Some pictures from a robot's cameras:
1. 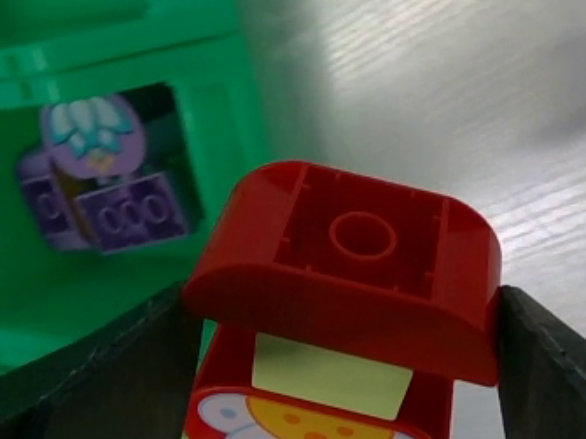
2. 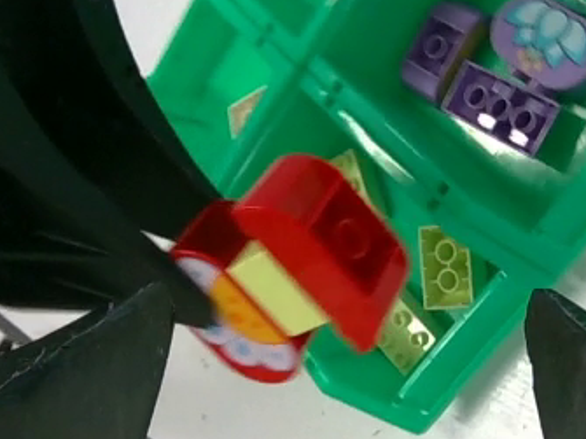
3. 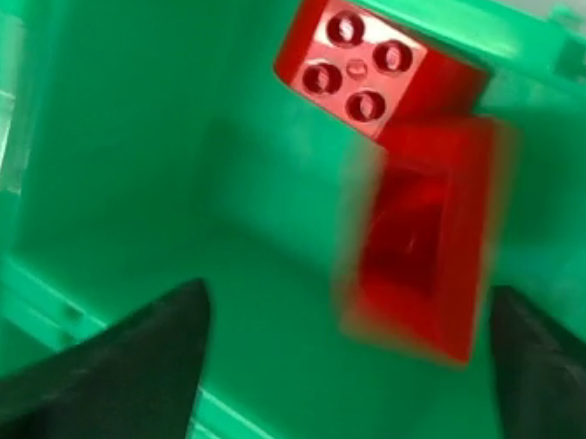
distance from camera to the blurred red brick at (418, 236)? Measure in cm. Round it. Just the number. 19
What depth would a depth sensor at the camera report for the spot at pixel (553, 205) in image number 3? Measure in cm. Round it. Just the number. 20
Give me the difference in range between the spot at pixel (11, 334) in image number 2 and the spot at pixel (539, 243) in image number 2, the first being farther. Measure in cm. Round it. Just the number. 42
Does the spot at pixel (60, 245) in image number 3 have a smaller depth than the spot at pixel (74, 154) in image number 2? yes
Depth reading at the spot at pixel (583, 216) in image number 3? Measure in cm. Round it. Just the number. 19
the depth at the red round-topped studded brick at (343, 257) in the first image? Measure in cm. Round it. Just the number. 13
